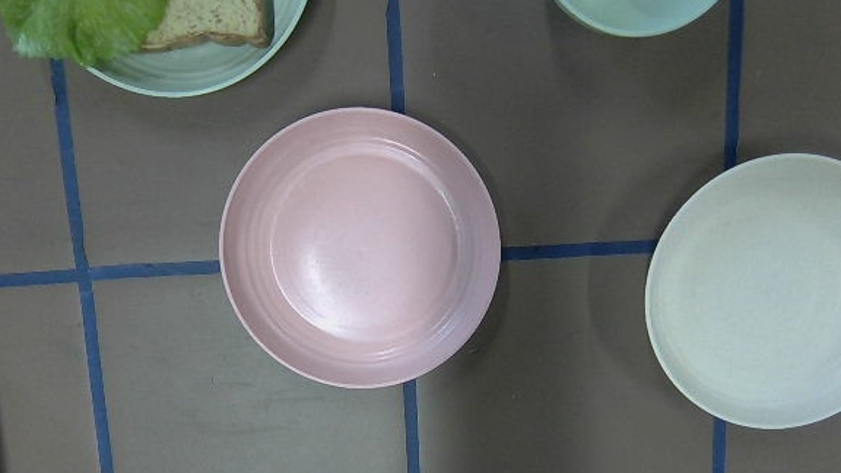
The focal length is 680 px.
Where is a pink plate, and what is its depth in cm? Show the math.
Position in the image: (359, 245)
Endpoints: (260, 148), (460, 348)
Size in the image = √((460 - 260)² + (348 - 148)²) = 283 px
Real size ≈ 20.9 cm
Depth = focal length · real size / size in the image = 680 · 20.9 / 283 = 50.2 cm
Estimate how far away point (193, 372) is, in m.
0.524
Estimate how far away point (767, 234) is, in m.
0.498
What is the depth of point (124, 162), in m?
0.498
